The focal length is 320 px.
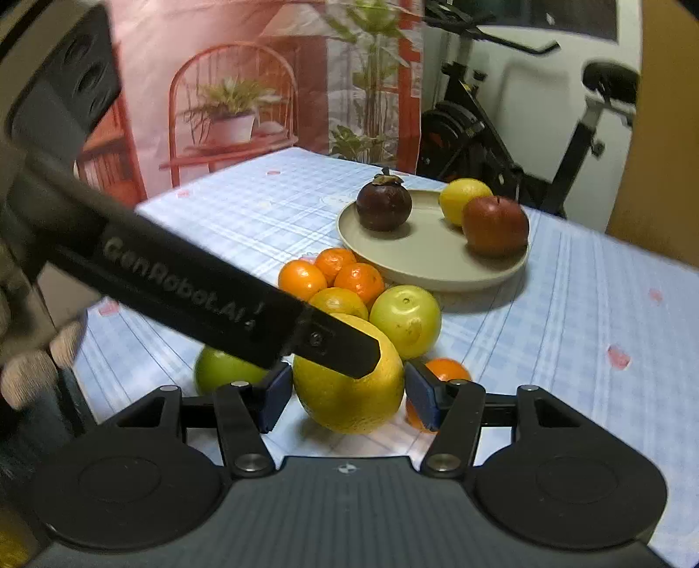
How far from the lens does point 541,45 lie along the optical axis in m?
0.836

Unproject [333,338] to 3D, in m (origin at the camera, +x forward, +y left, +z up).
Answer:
(0.105, 0.004, -0.016)

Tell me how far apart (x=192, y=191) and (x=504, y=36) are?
1.395 m

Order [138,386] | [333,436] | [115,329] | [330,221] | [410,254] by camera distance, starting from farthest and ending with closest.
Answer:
[330,221], [410,254], [115,329], [138,386], [333,436]

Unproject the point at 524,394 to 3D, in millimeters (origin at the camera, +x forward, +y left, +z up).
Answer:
(84, -54, -32)

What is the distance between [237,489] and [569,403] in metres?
0.212

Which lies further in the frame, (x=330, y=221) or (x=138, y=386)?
(x=330, y=221)

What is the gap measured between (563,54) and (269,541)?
144.3cm

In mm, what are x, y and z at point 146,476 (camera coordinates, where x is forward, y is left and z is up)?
(45, 37, -35)

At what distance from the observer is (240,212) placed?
41.1 cm

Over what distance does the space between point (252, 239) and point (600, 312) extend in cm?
36.9

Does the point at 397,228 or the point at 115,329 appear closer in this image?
the point at 115,329

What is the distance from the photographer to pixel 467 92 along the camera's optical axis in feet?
3.281

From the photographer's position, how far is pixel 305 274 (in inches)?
9.56

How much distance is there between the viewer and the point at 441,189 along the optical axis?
1.582ft

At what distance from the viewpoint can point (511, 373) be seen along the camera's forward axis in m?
0.197

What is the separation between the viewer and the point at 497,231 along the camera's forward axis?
0.273 meters

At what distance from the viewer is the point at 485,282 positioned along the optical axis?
0.800 feet

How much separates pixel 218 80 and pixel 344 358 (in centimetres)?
99.3

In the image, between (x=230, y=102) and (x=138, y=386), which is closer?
(x=138, y=386)

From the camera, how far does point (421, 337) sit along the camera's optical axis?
0.615ft

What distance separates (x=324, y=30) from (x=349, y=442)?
1.116 metres

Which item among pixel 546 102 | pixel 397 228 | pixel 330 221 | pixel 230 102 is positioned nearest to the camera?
pixel 397 228
